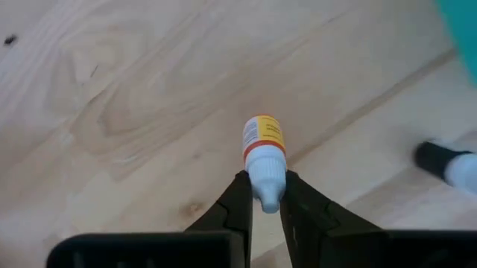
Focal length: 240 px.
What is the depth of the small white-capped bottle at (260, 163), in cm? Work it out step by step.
Real size: about 1.7 cm
Opposite edges: (245, 165), (285, 162)
Size in pixels = sqrt((285 - 245)^2 + (165 - 162)^2) = 40 px
Distance from the camera = focal length * real size / size in pixels = 240 * 1.7 / 40 = 10.2 cm
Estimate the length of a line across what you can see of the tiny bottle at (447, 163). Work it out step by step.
Real size: about 1.8 cm
Opposite edges: (443, 180), (452, 148)
Size in pixels = sqrt((452 - 443)^2 + (180 - 148)^2) = 33 px
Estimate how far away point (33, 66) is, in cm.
13.4
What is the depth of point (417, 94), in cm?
13.4
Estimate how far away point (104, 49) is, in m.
0.131
